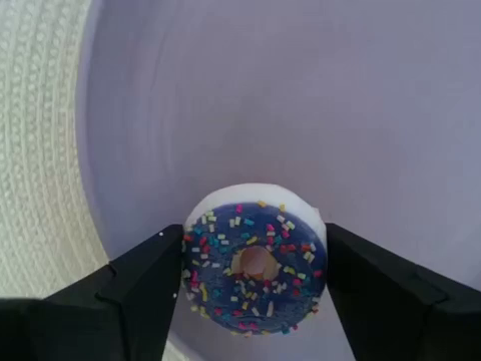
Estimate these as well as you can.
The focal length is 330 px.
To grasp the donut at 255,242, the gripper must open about 4.1 cm.
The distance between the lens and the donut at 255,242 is 9.4 cm.
